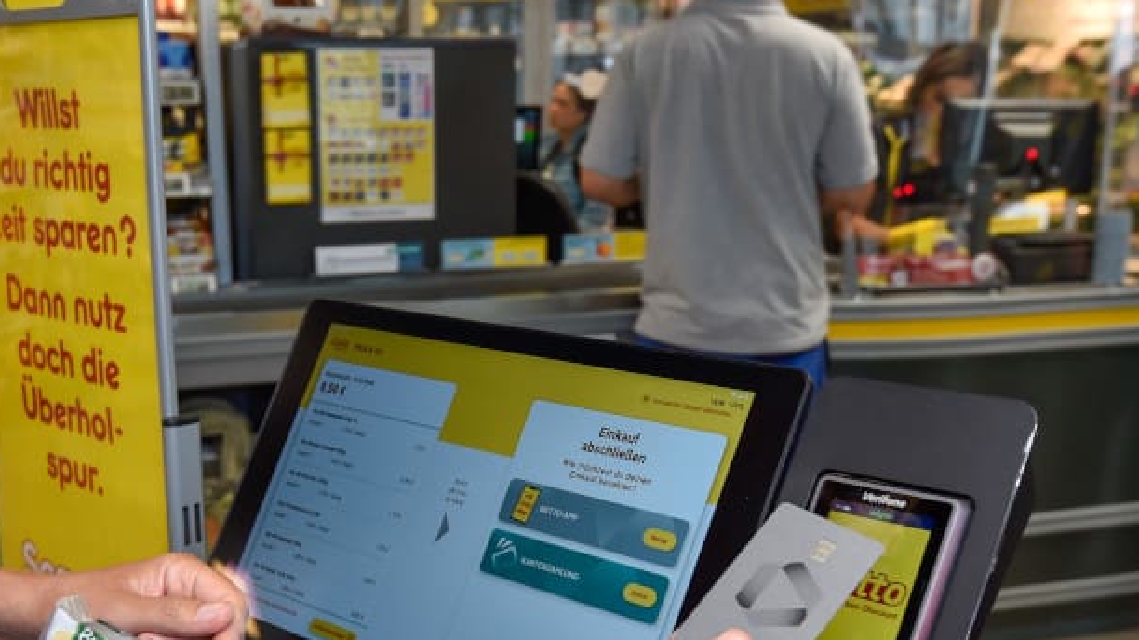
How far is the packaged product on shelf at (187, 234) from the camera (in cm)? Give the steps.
Edges: (186, 204), (192, 276)
Physical size ≈ 17.8 cm
Apparent size = √((192 − 186)² + (276 − 204)²) = 72 px
Focal length ≈ 1460 px
Distance = focal length × physical size / apparent size = 1460 × 17.8 / 72 = 360.9 cm
